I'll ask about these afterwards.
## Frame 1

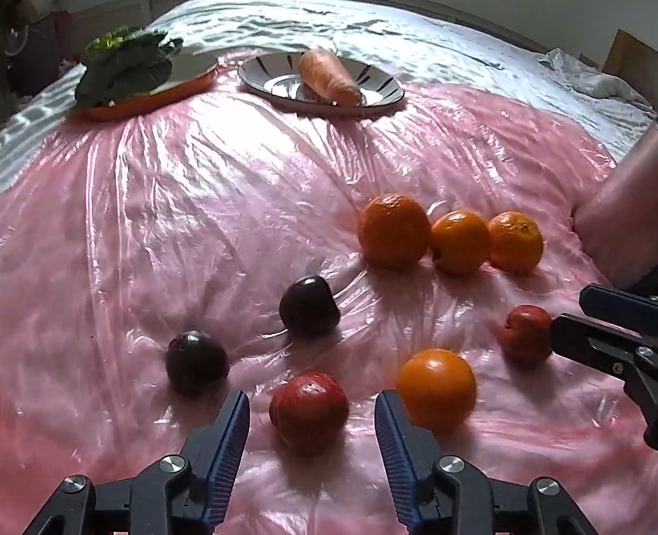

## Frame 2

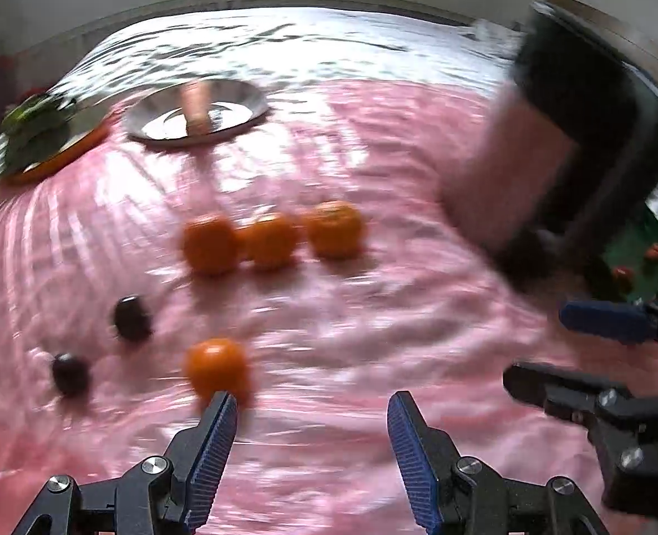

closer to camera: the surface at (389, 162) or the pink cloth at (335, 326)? the pink cloth at (335, 326)
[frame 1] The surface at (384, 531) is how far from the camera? about 9.9 cm
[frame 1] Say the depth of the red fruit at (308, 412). about 12.0 cm
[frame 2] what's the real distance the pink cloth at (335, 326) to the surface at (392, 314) about 3.9 cm
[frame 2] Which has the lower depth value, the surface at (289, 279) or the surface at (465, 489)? the surface at (465, 489)
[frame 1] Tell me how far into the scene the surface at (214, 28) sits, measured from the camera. about 49.7 cm
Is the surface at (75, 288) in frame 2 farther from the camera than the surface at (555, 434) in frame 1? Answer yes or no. yes
